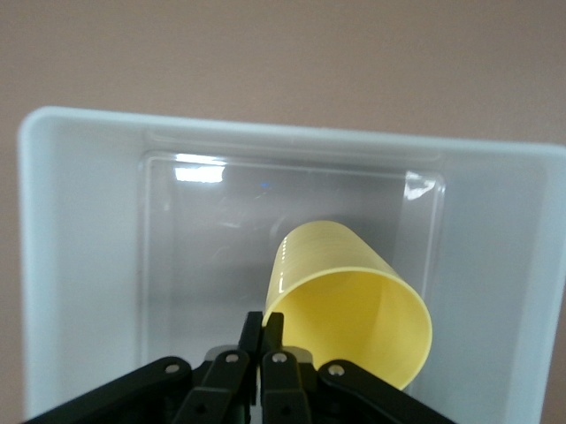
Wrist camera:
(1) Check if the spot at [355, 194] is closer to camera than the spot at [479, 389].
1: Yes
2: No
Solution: 2
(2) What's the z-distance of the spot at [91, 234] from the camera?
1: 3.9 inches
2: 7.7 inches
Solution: 2
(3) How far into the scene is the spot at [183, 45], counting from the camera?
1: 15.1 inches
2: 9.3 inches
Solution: 2
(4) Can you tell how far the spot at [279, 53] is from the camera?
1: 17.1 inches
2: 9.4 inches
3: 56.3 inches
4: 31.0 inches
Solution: 2
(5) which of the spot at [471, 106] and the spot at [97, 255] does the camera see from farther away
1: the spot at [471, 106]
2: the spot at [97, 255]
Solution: 1
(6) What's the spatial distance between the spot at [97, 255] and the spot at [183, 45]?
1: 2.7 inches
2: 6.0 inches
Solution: 2
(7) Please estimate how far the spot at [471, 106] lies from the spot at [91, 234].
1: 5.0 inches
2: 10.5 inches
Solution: 2
